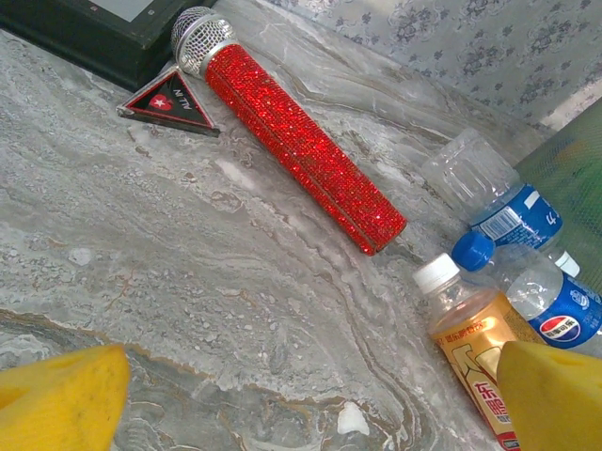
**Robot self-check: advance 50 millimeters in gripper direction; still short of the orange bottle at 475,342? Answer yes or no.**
yes

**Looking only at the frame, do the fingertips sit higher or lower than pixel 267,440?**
higher

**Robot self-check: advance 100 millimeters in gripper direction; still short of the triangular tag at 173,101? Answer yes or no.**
yes

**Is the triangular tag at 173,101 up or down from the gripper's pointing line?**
up

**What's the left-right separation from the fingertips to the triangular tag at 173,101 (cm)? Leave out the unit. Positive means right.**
-10.0

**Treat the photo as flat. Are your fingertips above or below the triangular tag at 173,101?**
below

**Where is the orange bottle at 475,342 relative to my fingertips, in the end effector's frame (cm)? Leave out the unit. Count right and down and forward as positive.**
(10.4, 9.4, 10.9)

